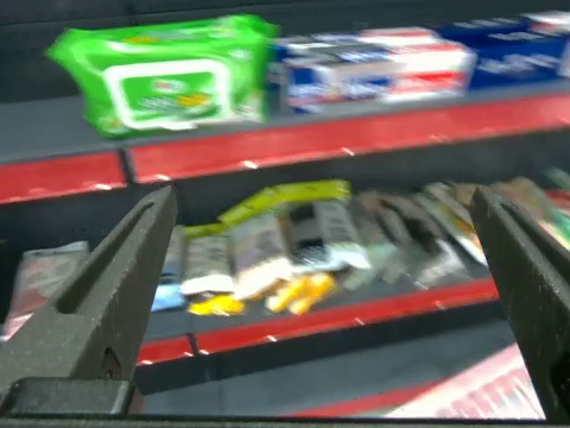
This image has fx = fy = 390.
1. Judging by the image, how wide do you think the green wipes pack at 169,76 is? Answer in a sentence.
The width of the green wipes pack at 169,76 is 10.5 cm.
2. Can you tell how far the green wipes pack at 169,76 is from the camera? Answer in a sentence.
Seen from the camera, the green wipes pack at 169,76 lies at a depth of 38.9 cm.
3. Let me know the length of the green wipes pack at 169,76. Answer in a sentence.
Measured along its longest side, the green wipes pack at 169,76 is about 18.5 cm.
